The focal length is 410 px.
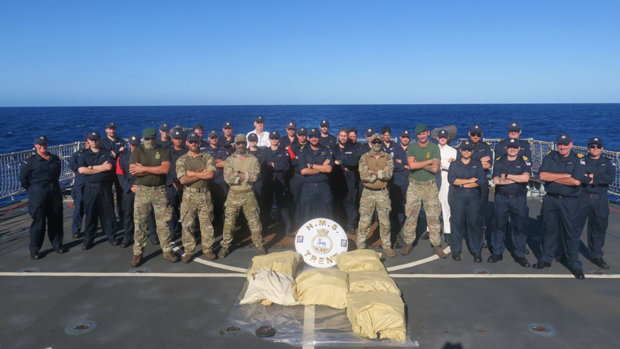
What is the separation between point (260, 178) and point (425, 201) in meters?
3.53

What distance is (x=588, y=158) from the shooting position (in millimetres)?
6922

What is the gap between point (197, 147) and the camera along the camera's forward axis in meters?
7.37

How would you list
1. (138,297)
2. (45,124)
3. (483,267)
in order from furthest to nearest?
1. (45,124)
2. (483,267)
3. (138,297)

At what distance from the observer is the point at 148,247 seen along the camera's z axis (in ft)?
27.5

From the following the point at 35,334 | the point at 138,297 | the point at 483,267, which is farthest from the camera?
the point at 483,267

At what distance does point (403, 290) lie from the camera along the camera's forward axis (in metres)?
6.32

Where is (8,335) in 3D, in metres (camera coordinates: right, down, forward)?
(-3.70, 1.98, 5.04)

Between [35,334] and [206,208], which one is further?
[206,208]

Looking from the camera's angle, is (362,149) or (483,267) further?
(362,149)

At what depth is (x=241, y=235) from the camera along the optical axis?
9.16 m

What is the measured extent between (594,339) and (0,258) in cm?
968

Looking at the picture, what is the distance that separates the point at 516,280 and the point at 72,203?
11225 mm

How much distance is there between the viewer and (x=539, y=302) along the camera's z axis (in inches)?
232

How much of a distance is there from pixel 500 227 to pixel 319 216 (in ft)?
11.2

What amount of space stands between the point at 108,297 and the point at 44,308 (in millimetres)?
809

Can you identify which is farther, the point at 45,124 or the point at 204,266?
the point at 45,124

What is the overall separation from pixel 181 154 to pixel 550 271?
23.4 ft

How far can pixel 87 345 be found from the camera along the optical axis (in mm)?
4852

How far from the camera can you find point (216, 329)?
5.20m

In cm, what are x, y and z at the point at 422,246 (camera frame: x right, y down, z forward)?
(231, 148, 847)

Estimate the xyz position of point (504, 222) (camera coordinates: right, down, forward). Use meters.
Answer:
(3.52, 0.86, 7.44)

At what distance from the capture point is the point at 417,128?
324 inches
